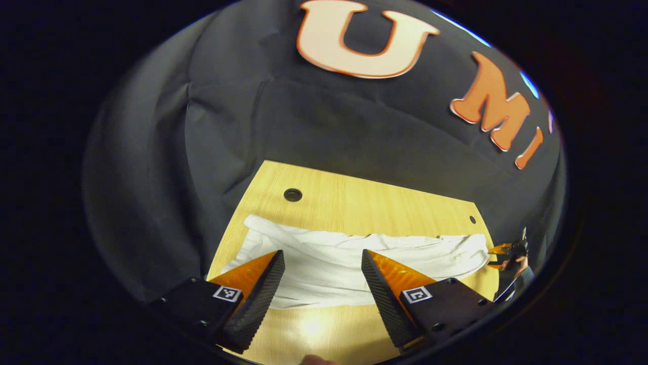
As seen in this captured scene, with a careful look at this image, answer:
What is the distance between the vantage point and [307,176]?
0.622 meters

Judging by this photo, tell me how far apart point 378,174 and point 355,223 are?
0.250 meters

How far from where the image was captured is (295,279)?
320mm

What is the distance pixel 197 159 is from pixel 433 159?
0.820 meters

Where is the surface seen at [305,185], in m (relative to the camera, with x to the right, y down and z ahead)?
(-0.066, -0.004, 0.580)

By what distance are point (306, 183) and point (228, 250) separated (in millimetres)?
371

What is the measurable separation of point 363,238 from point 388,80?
49.2cm

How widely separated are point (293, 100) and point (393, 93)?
0.273m

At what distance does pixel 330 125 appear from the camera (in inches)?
17.85

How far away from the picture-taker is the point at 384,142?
0.476 metres

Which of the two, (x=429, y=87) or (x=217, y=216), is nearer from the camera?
(x=429, y=87)

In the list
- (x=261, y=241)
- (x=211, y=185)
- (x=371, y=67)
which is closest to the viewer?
(x=371, y=67)

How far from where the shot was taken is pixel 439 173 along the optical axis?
1.788ft

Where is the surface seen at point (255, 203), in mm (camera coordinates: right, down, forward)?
(-215, 58, 478)

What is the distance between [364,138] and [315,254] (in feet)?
1.336

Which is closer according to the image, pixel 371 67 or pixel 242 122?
pixel 371 67

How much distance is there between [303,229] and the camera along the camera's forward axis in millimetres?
433

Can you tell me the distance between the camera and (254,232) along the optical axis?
0.393 m

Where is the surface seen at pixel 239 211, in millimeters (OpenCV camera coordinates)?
(-256, 84, 442)

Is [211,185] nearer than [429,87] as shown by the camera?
No

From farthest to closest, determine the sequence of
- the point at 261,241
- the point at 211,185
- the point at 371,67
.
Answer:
the point at 211,185, the point at 261,241, the point at 371,67

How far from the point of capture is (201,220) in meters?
0.540

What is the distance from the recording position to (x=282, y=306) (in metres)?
0.259
